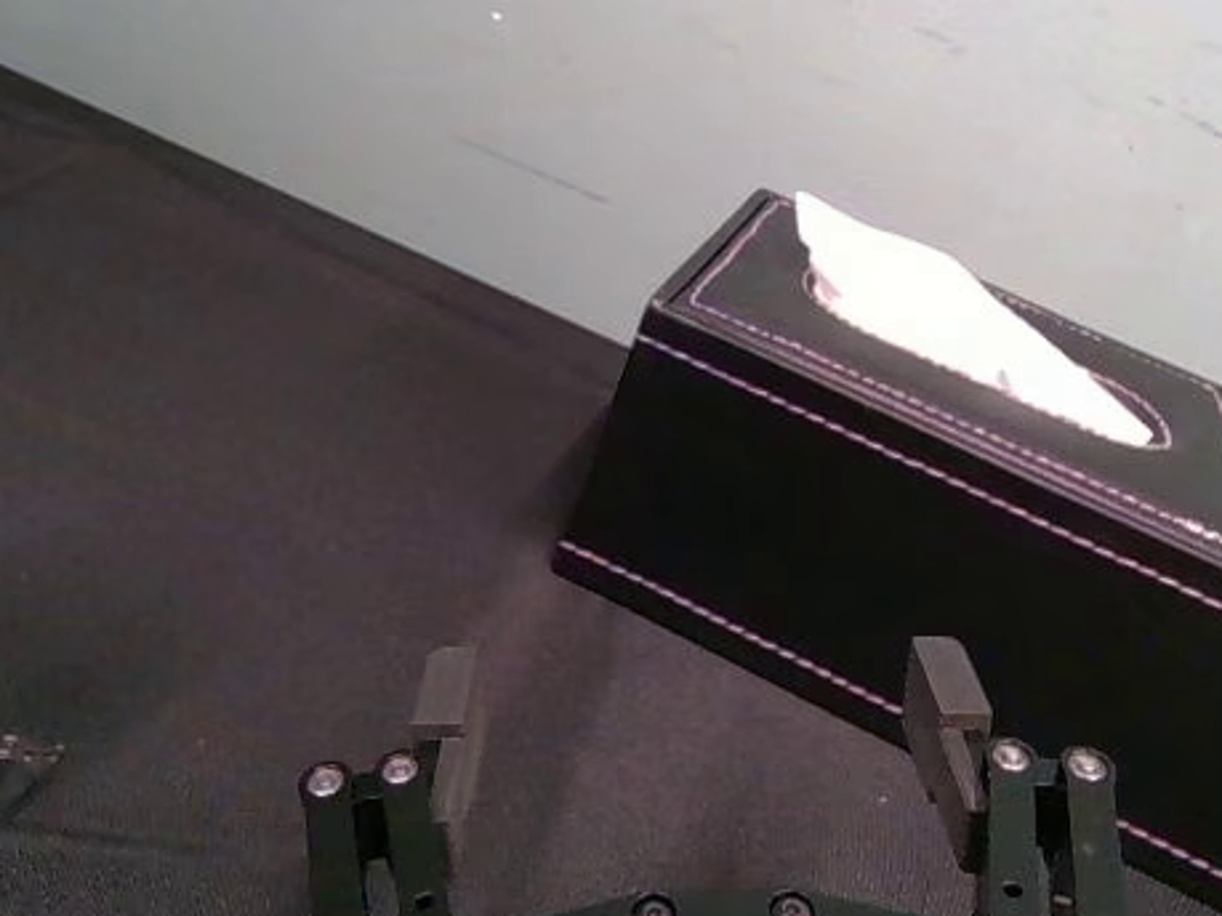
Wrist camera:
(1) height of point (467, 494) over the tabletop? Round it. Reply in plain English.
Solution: It's 0 centimeters up.
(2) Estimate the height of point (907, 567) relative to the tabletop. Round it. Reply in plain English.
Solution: Its height is 6 centimeters.
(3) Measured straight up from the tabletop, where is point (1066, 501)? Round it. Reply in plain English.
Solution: It's 9 centimeters up.
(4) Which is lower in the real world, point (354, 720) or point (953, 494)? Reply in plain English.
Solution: Point (354, 720) is lower.
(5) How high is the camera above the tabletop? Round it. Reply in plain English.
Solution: It's 21 centimeters up.
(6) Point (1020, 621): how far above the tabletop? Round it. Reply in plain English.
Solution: It's 6 centimeters up.
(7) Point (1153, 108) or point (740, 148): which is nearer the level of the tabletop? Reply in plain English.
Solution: Point (740, 148) is lower.
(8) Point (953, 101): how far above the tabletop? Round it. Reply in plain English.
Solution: It's 10 centimeters up.
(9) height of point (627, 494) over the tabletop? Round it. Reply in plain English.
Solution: Its height is 4 centimeters.
